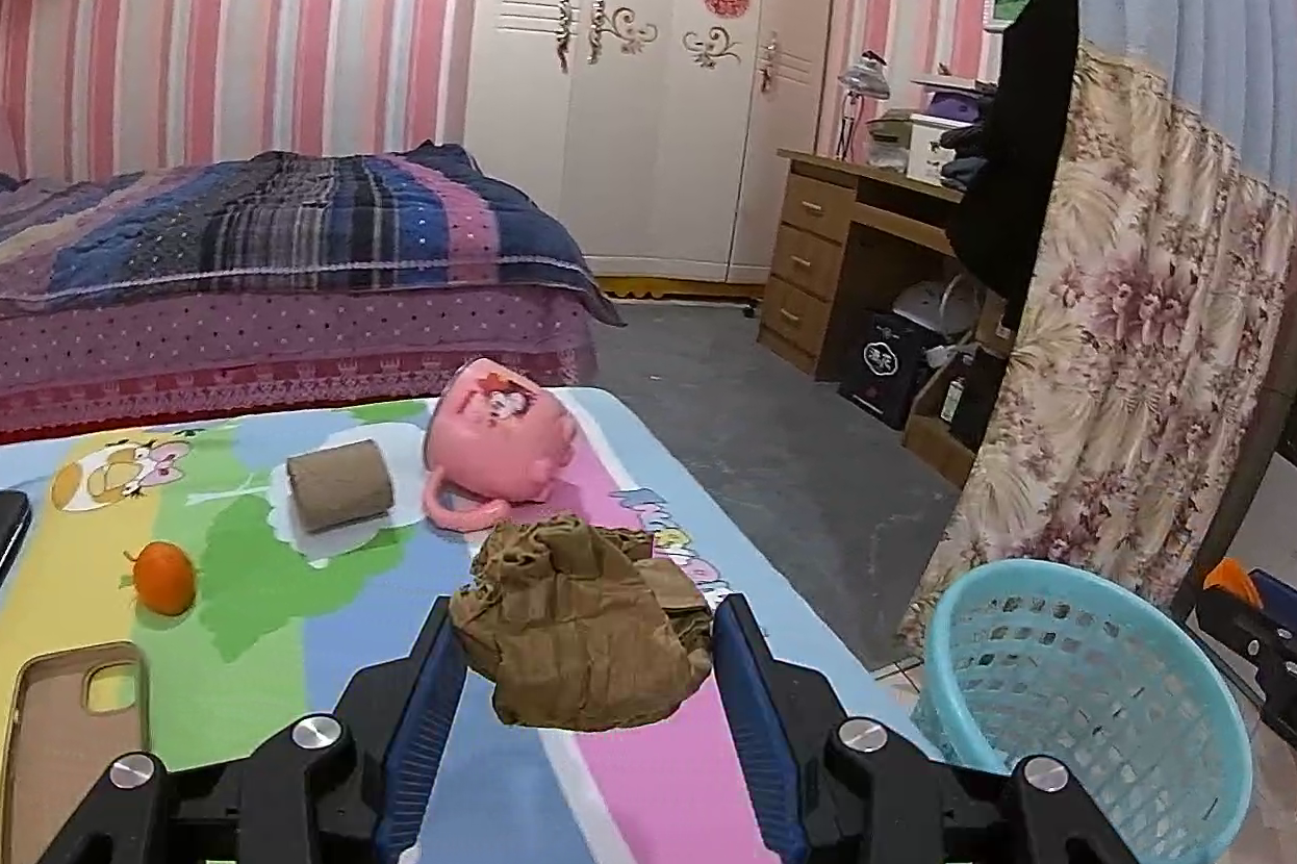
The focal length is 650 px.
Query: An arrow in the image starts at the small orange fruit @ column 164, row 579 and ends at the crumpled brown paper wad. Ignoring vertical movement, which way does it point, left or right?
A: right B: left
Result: A
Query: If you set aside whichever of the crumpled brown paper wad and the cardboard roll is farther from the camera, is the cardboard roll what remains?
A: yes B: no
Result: B
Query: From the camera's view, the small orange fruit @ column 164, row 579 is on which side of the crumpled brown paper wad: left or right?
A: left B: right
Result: A
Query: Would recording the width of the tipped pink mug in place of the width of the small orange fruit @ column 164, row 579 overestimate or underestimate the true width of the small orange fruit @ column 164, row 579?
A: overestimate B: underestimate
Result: A
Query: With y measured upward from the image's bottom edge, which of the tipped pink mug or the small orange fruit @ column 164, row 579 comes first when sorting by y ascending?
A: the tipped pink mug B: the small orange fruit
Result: B
